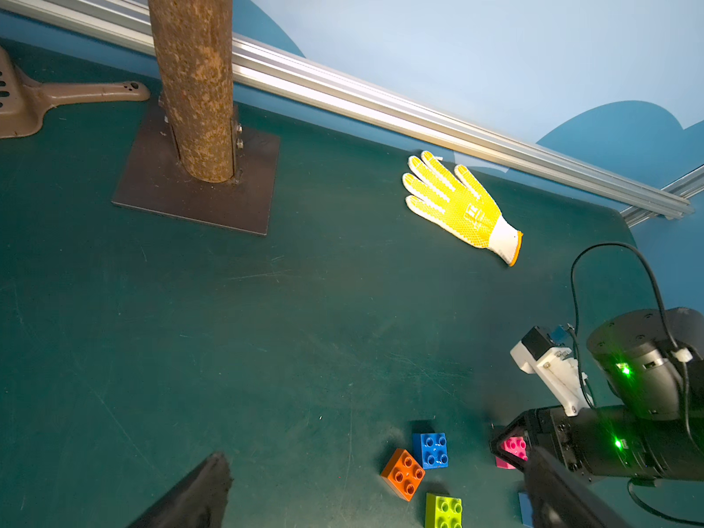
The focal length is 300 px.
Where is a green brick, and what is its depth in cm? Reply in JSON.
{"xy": [442, 507], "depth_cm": 29.6}
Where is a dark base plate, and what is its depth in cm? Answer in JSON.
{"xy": [158, 188], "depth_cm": 31.0}
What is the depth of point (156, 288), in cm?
27.8
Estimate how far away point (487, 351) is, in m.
0.40
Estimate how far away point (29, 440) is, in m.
0.21
